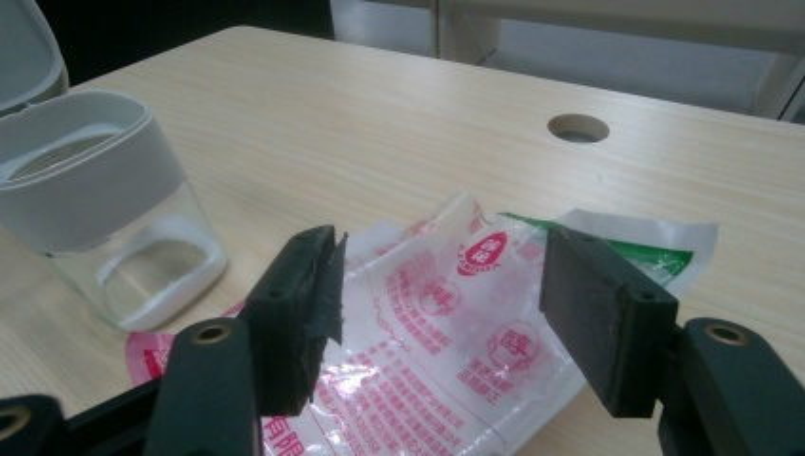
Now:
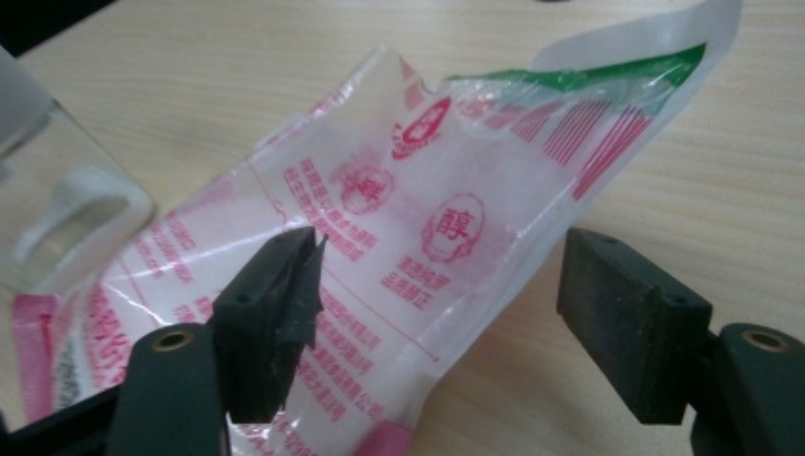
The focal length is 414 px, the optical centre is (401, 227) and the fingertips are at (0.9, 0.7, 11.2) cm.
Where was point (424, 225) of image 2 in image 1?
[489, 337]
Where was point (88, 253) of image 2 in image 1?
[169, 298]
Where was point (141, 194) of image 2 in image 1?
[219, 250]
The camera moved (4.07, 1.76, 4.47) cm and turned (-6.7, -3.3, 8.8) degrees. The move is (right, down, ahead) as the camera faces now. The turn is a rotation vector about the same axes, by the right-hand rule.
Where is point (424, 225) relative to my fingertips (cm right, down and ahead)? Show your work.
In image 1: (489, 337)
Lens distortion: small
With the camera's turn undone = (489, 337) rotated by (6.7, 3.3, -8.8) degrees = (524, 272)
Shift in x = 524 - 424 = 100 px
Pixels from centre = 524 - 401 = 123 px
Depth = (focal length × move right - pixels from centre × move ahead) / shift = (414 × 4.07 - 123 × 4.47) / 100 = (1684.98 - 549.81) / 100 = 1135.17 / 100 = 11.4 cm
Right of the camera = (x - centre x) × depth / focal length = (424 - 401) × 11.4 / 414 = 0.6 cm
Down from the camera = (y - centre y) × depth / focal length = (225 - 227) × 11.4 / 414 = -0.1 cm
Offset = (right, down, depth) - fingertips = (0.6, -0.1, 11.4) - (0.9, 0.7, 11.2) = (-0.3, -0.8, 0.2) cm
Would the fingertips close on that exact spot? yes
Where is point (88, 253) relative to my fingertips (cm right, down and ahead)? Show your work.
In image 1: (169, 298)
Lens distortion: small
With the camera's turn undone = (169, 298) rotated by (6.7, 3.3, -8.8) degrees = (212, 279)
Shift in x = 212 - 88 = 124 px
Pixels from centre = 212 - 401 = -189 px
Depth = (focal length × move right - pixels from centre × move ahead) / shift = (414 × 4.07 - (-189) × 4.47) / 124 = (1684.98 - (-844.83)) / 124 = 2529.81 / 124 = 20.4 cm
Right of the camera ≈ -15.6 cm
Down from the camera ≈ 1.3 cm
Offset = (right, down, depth) - fingertips = (-15.6, 1.3, 20.4) - (0.9, 0.7, 11.2) = (-16.5, 0.6, 9.2) cm
Would the fingertips close on that exact spot? no
